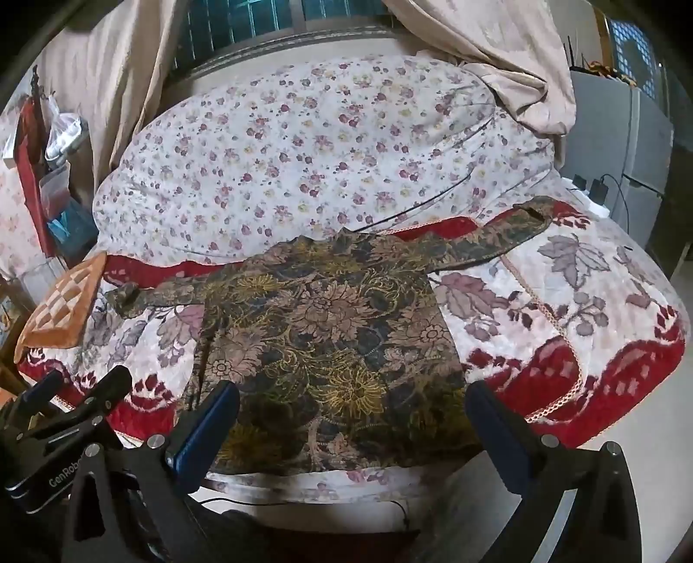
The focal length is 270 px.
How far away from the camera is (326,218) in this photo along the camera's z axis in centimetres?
65.3

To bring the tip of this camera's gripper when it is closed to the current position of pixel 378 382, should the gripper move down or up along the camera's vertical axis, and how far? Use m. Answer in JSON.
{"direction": "down", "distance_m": 0.063}

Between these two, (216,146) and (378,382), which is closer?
(378,382)

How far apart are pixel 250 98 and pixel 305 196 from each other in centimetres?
36.4

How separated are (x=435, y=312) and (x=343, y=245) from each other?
1.094 feet

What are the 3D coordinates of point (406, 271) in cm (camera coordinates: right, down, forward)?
(10.4, -6.3, 47.2)

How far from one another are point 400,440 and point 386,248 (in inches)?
17.57

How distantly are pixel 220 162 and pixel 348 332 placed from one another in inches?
24.47

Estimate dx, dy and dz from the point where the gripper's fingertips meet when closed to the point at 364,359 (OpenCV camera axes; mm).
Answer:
(21, 37, 235)

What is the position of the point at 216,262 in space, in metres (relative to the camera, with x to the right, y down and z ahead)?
(-0.379, -0.126, 0.697)

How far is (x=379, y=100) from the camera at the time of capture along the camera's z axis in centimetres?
55.3

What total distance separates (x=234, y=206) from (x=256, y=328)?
42.1 centimetres

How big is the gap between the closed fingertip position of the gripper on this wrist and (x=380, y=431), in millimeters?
208

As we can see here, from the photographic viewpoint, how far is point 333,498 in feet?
1.01

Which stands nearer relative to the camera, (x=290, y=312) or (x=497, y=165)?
(x=290, y=312)

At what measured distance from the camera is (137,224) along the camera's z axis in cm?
67.5

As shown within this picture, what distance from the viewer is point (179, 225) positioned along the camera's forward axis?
673 millimetres

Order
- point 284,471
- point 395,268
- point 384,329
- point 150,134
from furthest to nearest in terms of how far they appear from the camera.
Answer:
1. point 150,134
2. point 395,268
3. point 384,329
4. point 284,471

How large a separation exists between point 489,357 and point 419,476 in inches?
7.27

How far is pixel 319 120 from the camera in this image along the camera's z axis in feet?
1.91

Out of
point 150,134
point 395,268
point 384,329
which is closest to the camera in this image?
point 384,329

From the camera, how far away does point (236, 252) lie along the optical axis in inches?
27.02

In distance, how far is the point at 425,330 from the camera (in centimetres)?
38.0

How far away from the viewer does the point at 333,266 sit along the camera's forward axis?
55.8cm

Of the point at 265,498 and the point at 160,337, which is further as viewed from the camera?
the point at 160,337

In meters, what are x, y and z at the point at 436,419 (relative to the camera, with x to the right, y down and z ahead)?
(0.108, 0.138, 0.295)

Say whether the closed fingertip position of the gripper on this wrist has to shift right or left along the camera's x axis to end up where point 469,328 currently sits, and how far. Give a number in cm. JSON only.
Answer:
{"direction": "right", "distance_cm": 18.2}
